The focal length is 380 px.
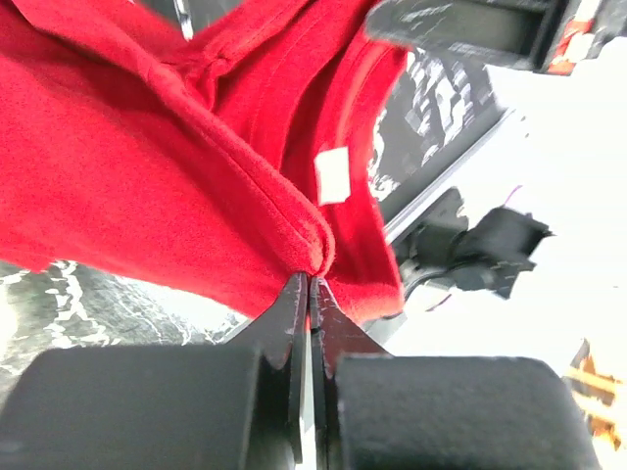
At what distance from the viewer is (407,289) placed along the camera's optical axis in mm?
498

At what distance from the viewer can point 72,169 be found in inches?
8.80

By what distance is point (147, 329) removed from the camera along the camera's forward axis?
32.6 centimetres

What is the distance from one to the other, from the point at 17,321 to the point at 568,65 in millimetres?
370

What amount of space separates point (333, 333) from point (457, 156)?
0.517m

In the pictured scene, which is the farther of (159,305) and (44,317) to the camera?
(159,305)

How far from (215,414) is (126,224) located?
8.17 inches

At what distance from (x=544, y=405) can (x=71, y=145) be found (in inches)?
10.39

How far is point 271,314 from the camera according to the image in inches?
4.09

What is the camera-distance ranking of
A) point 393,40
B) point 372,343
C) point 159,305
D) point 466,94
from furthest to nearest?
point 466,94
point 159,305
point 393,40
point 372,343

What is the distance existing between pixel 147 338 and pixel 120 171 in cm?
16.7

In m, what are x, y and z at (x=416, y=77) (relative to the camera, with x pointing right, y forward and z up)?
(0.128, 0.479, 0.203)

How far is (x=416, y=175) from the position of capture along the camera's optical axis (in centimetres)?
50.0

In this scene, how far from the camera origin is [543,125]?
60.9cm

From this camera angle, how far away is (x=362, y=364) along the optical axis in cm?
3.4

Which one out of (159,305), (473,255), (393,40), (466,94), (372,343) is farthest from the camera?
(466,94)

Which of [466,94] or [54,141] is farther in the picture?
[466,94]

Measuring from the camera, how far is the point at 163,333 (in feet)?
1.095

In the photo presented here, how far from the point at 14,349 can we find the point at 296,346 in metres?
0.292

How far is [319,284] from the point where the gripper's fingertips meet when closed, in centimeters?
1.6

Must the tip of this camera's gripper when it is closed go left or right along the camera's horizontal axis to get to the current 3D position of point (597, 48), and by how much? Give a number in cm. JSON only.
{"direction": "right", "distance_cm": 12.0}

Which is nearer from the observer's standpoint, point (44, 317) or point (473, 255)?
point (44, 317)

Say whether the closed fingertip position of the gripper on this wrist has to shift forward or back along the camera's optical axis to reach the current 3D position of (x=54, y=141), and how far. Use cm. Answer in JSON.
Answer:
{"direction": "forward", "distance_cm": 7.7}

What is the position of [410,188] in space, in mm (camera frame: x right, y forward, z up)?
(125, 497, 65)

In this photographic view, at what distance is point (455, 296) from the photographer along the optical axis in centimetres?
56.7

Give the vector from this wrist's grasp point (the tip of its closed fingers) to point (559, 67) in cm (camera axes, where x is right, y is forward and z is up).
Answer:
(11.0, 1.7, 9.5)

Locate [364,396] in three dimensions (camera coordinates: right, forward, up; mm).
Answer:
(4, 32, -13)
